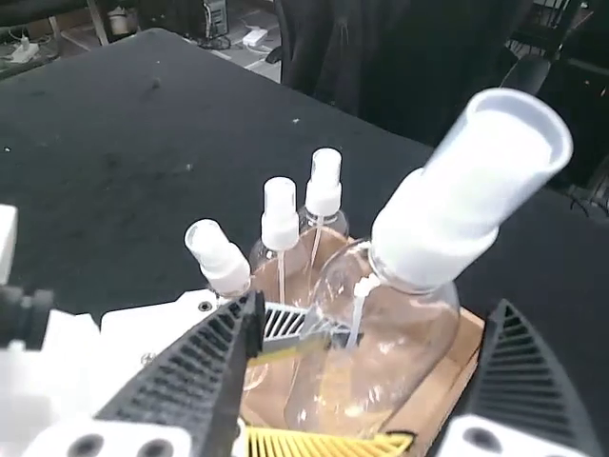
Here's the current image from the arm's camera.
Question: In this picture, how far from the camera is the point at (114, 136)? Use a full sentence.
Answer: From where the picture was taken, the point at (114, 136) is about 482 millimeters away.

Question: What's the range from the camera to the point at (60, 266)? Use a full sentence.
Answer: The camera's distance to the point at (60, 266) comes out to 363 millimeters.

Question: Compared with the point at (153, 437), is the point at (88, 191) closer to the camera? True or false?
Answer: False.

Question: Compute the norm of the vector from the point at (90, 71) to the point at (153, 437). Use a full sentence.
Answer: The point at (153, 437) lies at a distance from the point at (90, 71) of about 609 millimeters.

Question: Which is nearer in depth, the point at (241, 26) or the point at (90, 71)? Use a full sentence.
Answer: Weighing the point at (241, 26) against the point at (90, 71) for camera distance, the nearer is the point at (90, 71).

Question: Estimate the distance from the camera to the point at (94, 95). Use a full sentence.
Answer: The depth of the point at (94, 95) is 537 millimeters.

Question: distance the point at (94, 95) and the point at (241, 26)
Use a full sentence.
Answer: The distance separating the point at (94, 95) and the point at (241, 26) is roughly 2040 millimeters.

